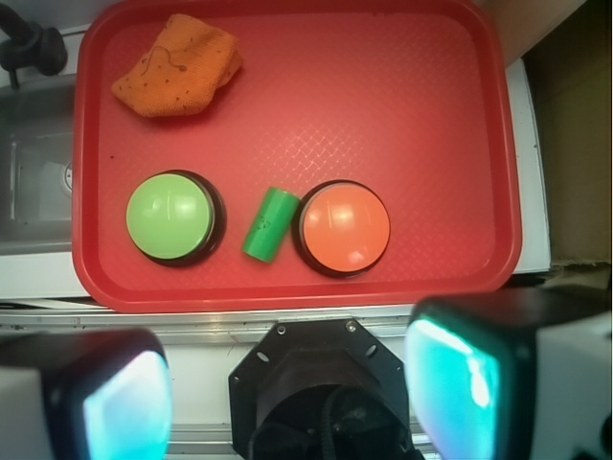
Operator: In this image, is the green cylinder at (269, 223) narrower than 2 inches?
Robot: Yep
Operator: Tell me how far it is between the crumpled orange cloth at (177, 66) and the orange button at (345, 227).
Robot: Straight line: 7.7 inches.
Operator: the depth at the orange button at (345, 227)?
Robot: About 10.1 inches from the camera.
Operator: narrower than 1.7 inches, the orange button at (345, 227)?
Robot: Nope
Operator: What's the camera's distance to the crumpled orange cloth at (177, 66)?
Robot: It's about 10.2 inches away.
Operator: Exceeds 2 inches in width: the crumpled orange cloth at (177, 66)?
Robot: Yep
Operator: Of the green button at (170, 216) and the red tray at (296, 39), which is a longer way from the camera?
Robot: It would be the red tray.
Operator: What's the depth to the green cylinder at (269, 223)?
Robot: 10.3 inches, roughly.
